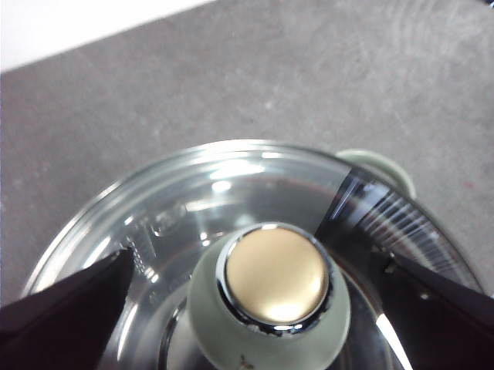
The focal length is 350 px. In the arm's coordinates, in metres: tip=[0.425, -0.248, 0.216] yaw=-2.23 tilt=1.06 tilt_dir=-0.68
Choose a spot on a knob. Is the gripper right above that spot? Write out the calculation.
Knob: at (270, 296)
Going straight down, the gripper lands at: (252, 265)
Error right in the picture ≈ 0.007 m
Error up in the picture ≈ -0.012 m
Picture right, in the arm's axes = (cos(yaw), sin(yaw)) = (cos(-2.23), sin(-2.23)) = (-0.612, -0.790)
Picture up, in the arm's axes = (-sin(yaw), cos(yaw)) = (0.790, -0.612)
Move = error right × picture right + error up × picture up = 0.007 × (-0.612, -0.790) + (-0.012) × (0.790, -0.612) = (-0.014, 0.002) m
Goal = tip + move = (0.425, -0.248) + (-0.014, 0.002) = (0.411, -0.246) m
Length of the move = √((-0.014)² + 0.002²) = 0.014 m
Lined up (within 0.02 m)? 0.014 < 0.02, so yes
